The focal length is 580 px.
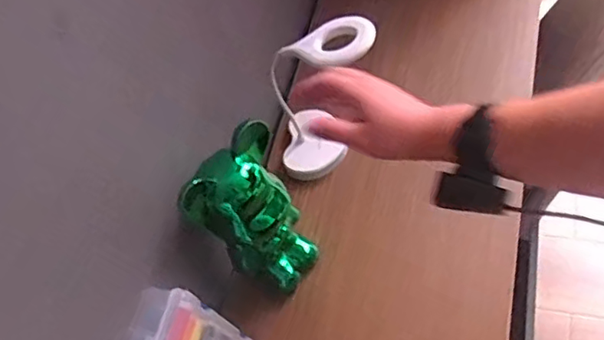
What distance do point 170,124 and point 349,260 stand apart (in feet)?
1.420

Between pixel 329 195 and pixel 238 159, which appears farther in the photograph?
pixel 329 195

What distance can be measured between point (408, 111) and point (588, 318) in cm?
105.2

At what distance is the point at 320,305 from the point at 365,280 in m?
0.082

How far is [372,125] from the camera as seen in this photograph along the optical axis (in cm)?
57.1

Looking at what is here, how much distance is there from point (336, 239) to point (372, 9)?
468 mm

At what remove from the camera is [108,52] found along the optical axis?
3.434 feet

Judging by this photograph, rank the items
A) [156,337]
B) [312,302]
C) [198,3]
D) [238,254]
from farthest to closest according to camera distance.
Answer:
[198,3], [312,302], [238,254], [156,337]

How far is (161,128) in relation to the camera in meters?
1.107

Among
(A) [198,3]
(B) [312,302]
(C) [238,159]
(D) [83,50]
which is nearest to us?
(C) [238,159]

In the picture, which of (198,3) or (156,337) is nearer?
(156,337)

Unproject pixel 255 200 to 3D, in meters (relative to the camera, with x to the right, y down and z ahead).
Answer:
(-0.056, 0.038, 0.705)

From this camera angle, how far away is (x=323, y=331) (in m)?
0.900

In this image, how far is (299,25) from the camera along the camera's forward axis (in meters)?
1.314

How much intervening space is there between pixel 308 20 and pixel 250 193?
27.71 inches

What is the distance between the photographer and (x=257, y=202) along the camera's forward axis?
70.6 centimetres

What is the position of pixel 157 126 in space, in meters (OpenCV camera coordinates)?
(-0.271, -0.081, 1.103)

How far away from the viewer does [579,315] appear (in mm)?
1357

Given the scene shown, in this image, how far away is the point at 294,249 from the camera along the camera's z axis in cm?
84.0

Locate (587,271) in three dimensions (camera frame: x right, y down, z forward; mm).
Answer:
(657, 233, 1316)

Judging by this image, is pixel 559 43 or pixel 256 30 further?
pixel 256 30

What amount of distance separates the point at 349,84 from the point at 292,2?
0.746 metres

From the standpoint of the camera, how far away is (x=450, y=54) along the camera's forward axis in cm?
108.4
